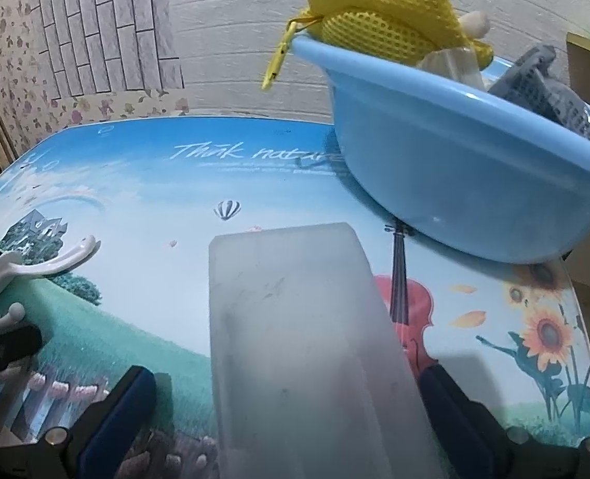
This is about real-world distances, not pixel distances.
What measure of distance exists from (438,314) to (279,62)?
5.80 inches

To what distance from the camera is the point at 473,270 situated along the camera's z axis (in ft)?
0.504

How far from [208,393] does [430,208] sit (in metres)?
0.127

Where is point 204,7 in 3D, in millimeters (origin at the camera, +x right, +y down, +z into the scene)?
(-203, -555, 584)

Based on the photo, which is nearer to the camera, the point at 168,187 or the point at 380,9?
the point at 380,9

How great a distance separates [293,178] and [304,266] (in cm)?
11.0

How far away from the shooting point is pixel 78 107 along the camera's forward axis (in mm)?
881

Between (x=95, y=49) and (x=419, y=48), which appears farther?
(x=95, y=49)

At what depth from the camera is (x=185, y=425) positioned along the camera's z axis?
0.096m

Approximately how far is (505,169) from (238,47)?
2.378 feet

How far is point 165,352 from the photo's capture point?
0.388 ft

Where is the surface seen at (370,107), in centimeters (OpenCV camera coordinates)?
(3.2, -5.8, 12.7)

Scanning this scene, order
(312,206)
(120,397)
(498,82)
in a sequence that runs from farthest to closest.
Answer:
1. (312,206)
2. (498,82)
3. (120,397)

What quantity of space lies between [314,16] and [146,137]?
21.2cm

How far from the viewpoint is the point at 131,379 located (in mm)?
87

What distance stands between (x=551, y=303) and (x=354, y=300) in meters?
0.133

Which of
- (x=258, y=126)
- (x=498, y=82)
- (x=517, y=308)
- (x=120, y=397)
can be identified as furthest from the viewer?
(x=258, y=126)

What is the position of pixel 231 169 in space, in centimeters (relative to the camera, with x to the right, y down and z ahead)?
(-4.5, -5.1, 22.3)

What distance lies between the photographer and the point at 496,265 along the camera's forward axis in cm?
15.7

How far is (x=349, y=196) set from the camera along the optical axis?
0.650 ft

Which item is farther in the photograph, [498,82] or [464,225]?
[464,225]

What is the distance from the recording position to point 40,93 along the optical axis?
858 mm

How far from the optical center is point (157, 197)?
200 millimetres
